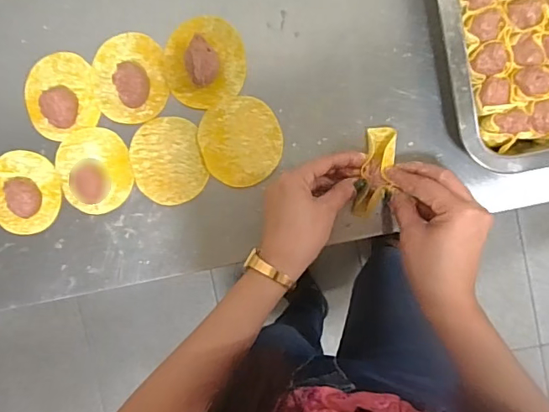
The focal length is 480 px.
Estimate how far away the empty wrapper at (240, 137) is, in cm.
46.4
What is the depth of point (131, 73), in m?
0.447
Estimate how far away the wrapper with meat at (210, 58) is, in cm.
45.1
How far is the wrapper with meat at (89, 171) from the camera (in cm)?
47.7
